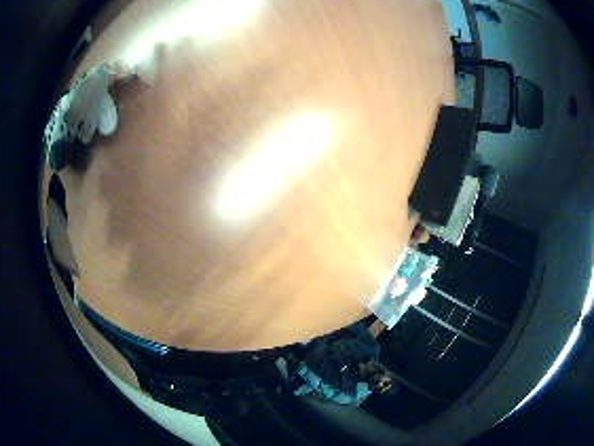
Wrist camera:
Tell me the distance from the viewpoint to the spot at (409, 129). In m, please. 0.247 m
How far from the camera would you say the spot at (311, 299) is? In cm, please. 33.5 cm
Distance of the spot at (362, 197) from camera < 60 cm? yes
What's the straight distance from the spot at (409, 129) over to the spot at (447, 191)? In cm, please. 23.0 cm
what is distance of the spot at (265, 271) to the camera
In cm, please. 21.4 cm
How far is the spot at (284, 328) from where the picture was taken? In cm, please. 34.0 cm
